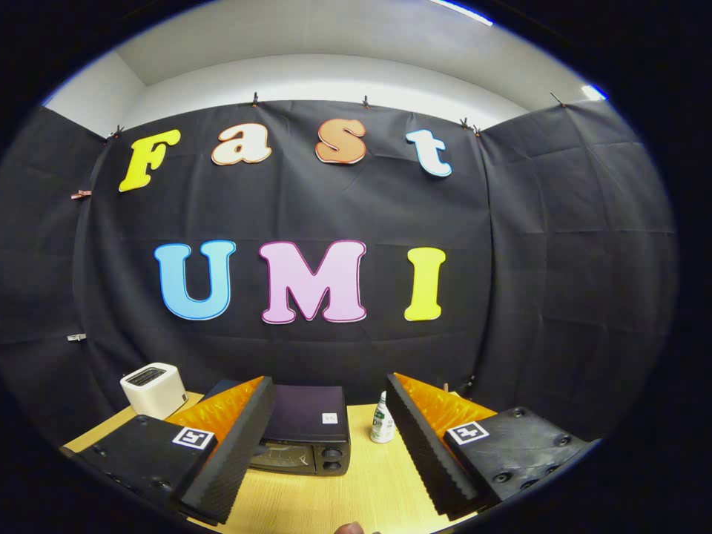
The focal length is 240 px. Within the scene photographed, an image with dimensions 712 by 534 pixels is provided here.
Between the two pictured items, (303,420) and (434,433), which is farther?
(303,420)

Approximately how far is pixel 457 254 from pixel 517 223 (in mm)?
365

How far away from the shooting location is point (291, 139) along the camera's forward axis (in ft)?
2.83

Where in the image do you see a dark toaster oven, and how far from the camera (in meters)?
(305, 434), 0.329 meters

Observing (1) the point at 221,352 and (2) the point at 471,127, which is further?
(2) the point at 471,127

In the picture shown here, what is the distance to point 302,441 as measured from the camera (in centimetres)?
30.9

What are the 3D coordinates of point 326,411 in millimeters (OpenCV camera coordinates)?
(-52, 340, 415)

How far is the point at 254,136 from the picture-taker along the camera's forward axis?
835 millimetres

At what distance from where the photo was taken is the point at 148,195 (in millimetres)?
705

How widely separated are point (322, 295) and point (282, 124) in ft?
2.82

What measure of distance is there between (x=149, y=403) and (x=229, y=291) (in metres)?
0.54

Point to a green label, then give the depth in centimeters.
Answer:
(381, 421), 48.8 centimeters

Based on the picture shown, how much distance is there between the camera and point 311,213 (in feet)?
2.82

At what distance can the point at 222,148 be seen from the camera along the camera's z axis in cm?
80.1

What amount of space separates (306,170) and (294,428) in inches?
36.99

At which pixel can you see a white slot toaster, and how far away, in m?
[153,389], 0.420 m

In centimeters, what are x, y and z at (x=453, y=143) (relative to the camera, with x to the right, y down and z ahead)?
(53.6, -75.2, 106.4)

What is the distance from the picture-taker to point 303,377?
80.1 cm

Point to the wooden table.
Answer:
(361, 489)

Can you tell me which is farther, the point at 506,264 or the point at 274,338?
the point at 506,264

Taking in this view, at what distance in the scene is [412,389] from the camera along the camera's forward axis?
0.12 m
